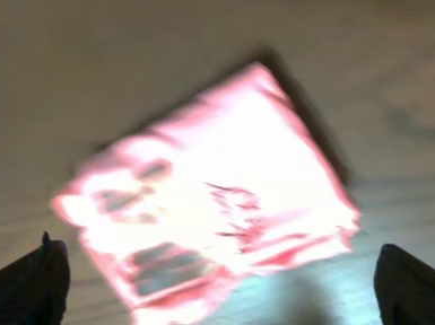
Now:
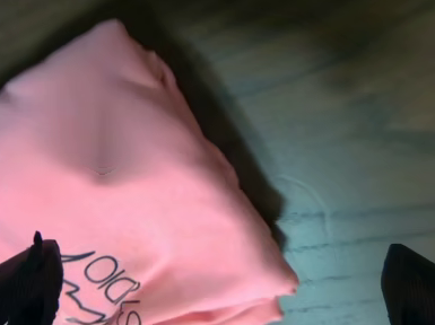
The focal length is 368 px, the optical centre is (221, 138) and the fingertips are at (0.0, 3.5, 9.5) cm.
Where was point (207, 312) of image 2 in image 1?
[303, 234]
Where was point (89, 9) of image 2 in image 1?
[239, 58]
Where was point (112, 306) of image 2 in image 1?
[247, 224]
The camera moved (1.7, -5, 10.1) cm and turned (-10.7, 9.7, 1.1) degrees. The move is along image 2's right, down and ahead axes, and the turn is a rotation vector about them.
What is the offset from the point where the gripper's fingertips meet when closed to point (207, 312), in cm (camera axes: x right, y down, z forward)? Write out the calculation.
Match in image 1: (303, 234)
Lens distortion: small
Without the rotation = (303, 234) rotated by (10.7, -9.7, -1.1) degrees = (239, 161)
Shift in y = 161 - 312 = -151 px
Pixels from centre = 161 - 138 = 23 px
Depth = (focal length × move down - pixels from centre × move ahead) / shift = (368 × (-5) - 23 × 10.1) / (-151) = (-1840 - 232.3) / (-151) = -2072.3 / (-151) = 13.7 cm
Right of the camera = (x - centre x) × depth / focal length = (207 - 221) × 13.7 / 368 = -0.5 cm
Down from the camera = (y - centre y) × depth / focal length = (312 - 138) × 13.7 / 368 = 6.5 cm
Offset = (right, down, depth) - fingertips = (-0.5, 6.5, 13.7) - (0.0, 3.5, 9.5) = (-0.5, 3.0, 4.2) cm
Would the fingertips close on that exact spot? no
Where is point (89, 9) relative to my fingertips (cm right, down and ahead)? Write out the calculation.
Match in image 1: (239, 58)
Lens distortion: small
Without the rotation = (239, 58) rotated by (10.7, -9.7, -1.1) degrees = (173, -19)
Shift in x = 173 - 89 = 84 px
Pixels from centre = 173 - 221 = -48 px
Depth = (focal length × move right - pixels from centre × move ahead) / shift = (368 × 1.7 - (-48) × 10.1) / 84 = (625.6 - (-484.8)) / 84 = 1110.4 / 84 = 13.2 cm
Right of the camera = (x - centre x) × depth / focal length = (89 - 221) × 13.2 / 368 = -4.7 cm
Down from the camera = (y - centre y) × depth / focal length = (9 - 138) × 13.2 / 368 = -4.6 cm
Offset = (right, down, depth) - fingertips = (-4.7, -4.6, 13.2) - (0.0, 3.5, 9.5) = (-4.7, -8.1, 3.7) cm
Would the fingertips close on that exact spot? no
